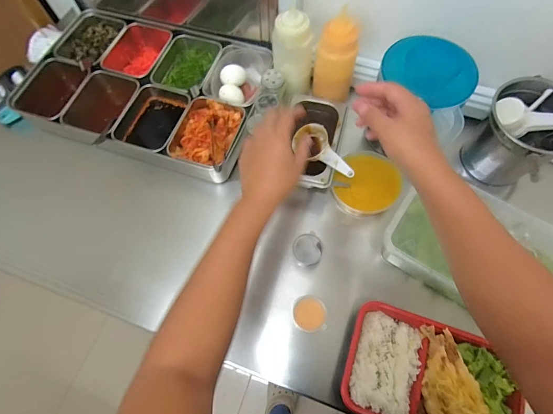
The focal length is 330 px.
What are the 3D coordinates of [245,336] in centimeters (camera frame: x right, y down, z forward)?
(-5.5, 22.7, 57.9)

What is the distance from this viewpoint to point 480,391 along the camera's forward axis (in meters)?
0.414

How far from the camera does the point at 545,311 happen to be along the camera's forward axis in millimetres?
272

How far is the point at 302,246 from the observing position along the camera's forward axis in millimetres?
654

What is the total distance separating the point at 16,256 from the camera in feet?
3.223

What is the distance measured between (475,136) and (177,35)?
598 millimetres

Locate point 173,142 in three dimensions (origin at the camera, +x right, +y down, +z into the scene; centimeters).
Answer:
(-18.3, -11.6, 58.5)

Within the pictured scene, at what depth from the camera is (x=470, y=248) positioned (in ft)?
1.028

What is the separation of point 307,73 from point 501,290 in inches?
18.12

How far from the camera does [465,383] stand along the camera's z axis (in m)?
0.419

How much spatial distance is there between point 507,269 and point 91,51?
2.691ft

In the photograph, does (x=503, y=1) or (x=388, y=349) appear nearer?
(x=388, y=349)

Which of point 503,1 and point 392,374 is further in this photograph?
point 503,1

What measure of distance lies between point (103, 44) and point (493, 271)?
820 mm

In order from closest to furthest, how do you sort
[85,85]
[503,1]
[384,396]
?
[384,396] → [503,1] → [85,85]

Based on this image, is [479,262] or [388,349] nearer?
[479,262]

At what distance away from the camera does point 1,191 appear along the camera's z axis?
1.052 metres

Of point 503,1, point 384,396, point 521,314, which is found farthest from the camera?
point 503,1

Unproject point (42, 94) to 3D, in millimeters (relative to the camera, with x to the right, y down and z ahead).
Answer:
(-461, -223, 652)

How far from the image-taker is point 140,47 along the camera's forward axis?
0.709m

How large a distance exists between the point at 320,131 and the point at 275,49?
0.156 metres

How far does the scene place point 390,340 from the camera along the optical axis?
0.440m

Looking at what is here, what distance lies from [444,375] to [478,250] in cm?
20.5
